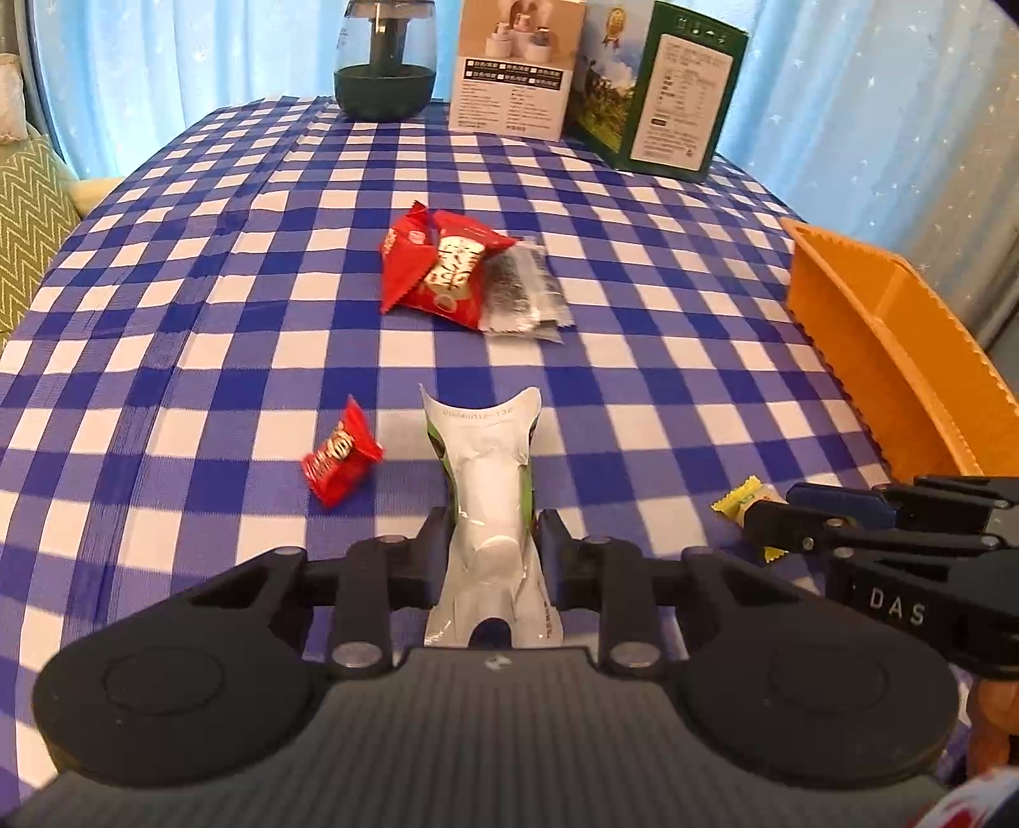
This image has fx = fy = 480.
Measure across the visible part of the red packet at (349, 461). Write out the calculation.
Real span: about 2.1 cm
Edge pixels: (325, 439), (364, 475)
Span in pixels = sqrt((364 - 325)^2 + (475 - 439)^2) = 53 px
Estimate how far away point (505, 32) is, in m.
0.401
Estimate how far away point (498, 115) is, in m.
0.477
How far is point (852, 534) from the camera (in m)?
0.121
